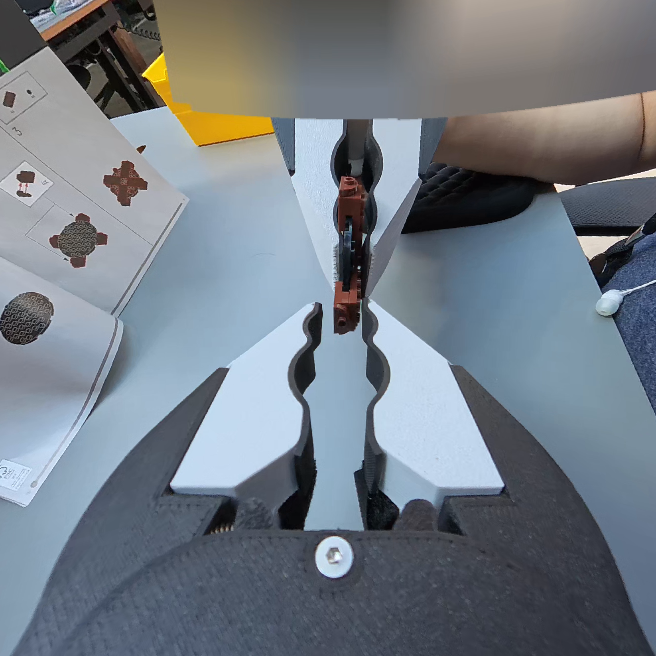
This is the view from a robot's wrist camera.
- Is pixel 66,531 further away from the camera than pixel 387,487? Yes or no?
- Yes.
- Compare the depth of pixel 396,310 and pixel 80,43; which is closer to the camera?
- Pixel 396,310.
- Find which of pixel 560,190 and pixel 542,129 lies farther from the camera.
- Pixel 560,190.
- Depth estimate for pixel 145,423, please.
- Roughly 266mm.
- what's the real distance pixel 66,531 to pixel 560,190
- Roughly 648mm.
